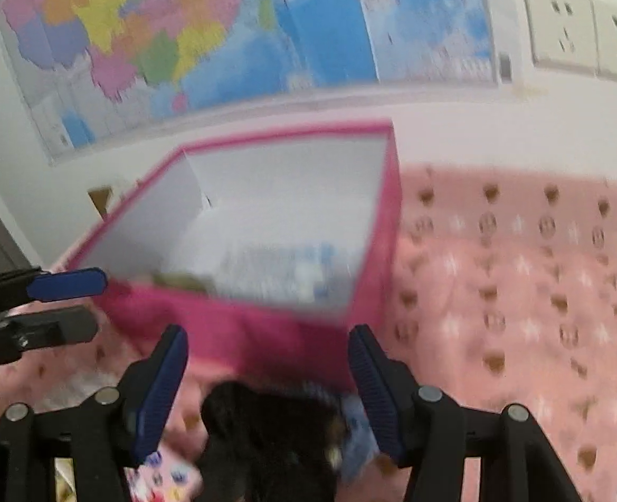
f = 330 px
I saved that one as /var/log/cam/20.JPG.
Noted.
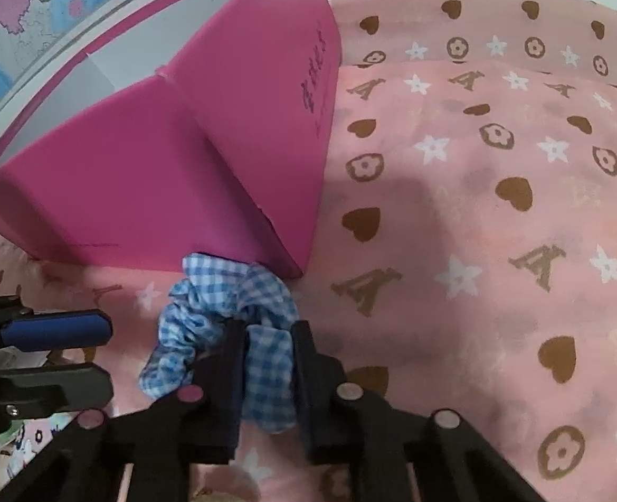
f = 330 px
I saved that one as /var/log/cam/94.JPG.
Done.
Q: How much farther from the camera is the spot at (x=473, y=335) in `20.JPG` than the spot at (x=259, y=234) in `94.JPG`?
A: 4.7 inches.
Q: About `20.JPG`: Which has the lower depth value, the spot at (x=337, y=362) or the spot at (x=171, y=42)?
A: The spot at (x=337, y=362).
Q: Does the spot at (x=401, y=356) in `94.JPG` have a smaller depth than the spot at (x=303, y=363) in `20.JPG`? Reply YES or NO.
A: YES.
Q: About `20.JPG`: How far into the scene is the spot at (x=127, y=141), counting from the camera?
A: 19.0 inches.
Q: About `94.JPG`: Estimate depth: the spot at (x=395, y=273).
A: 5.2 inches.
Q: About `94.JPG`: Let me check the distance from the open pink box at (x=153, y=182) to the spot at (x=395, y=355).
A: 4.1 inches.
